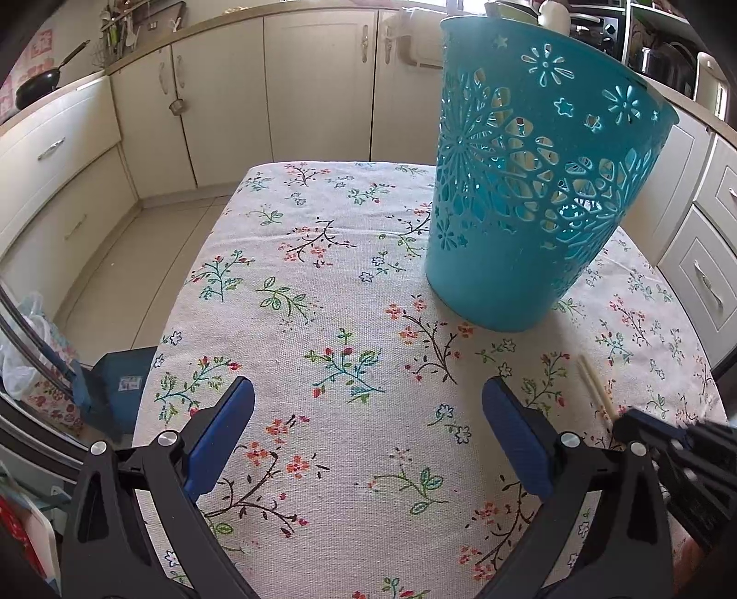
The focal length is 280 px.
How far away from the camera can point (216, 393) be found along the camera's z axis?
0.414 ft

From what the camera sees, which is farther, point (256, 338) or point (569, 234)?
point (256, 338)

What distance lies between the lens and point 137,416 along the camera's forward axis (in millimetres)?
109

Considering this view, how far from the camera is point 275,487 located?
100mm

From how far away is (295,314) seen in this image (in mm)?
163

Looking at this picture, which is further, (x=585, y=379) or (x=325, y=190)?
(x=325, y=190)

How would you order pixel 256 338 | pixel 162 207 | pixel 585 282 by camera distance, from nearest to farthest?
pixel 256 338 < pixel 585 282 < pixel 162 207

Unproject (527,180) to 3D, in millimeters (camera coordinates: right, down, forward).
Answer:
(61, -45, 88)

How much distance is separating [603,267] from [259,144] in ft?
3.595

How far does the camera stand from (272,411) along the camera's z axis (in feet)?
0.409

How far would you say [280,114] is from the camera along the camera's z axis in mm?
819

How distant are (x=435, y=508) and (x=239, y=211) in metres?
0.260

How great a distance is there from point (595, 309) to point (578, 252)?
12.6cm

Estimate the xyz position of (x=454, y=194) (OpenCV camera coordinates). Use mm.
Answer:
(42, -51, 125)

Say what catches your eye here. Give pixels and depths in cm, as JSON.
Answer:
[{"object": "chopstick", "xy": [594, 387], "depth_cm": 13.5}, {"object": "tablecloth", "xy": [323, 286], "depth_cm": 17.9}, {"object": "basket", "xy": [530, 194], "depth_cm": 9.1}]

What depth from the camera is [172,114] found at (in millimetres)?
724

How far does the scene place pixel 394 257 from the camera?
201 mm

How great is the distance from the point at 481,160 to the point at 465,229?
0.037m
